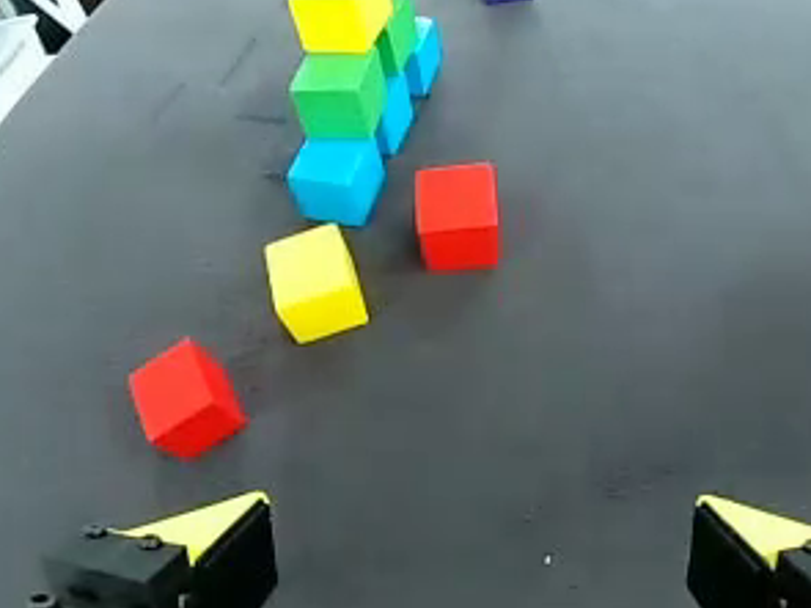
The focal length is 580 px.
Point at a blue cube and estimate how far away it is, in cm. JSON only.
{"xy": [334, 177], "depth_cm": 22.9}
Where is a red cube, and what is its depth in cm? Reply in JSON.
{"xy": [188, 405], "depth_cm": 18.7}
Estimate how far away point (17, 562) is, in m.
0.181
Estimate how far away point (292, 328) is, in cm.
21.5
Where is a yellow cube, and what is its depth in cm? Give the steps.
Position in the image: (317, 292)
Opposite edges: (297, 233), (329, 333)
Size in pixels = √((329 − 297)² + (333 − 233)²) = 105 px
Physical size ≈ 4.1 cm
Distance from the camera = focal length × physical size / size in pixels = 580 × 4.1 / 105 = 22.6 cm
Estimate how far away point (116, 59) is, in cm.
34.2
